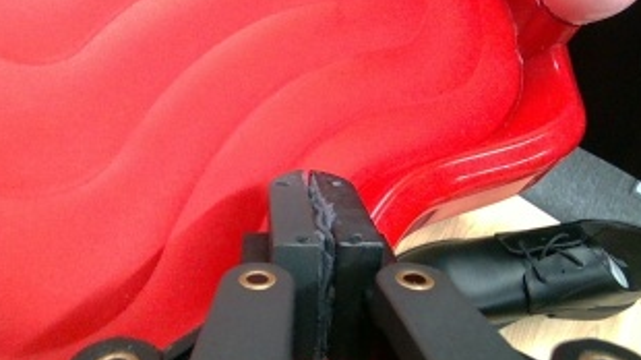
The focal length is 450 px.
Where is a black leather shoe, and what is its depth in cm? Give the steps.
Position in the image: (567, 270)
Edges: (534, 231), (544, 313)
Apparent size = √((544 - 534)² + (313 - 231)²) = 83 px
Actual size ≈ 7.5 cm
Distance from the camera = focal length · actual size / apparent size = 450 · 7.5 / 83 = 40.7 cm
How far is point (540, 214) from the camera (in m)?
0.538
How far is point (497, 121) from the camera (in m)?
0.166
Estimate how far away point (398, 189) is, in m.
0.118
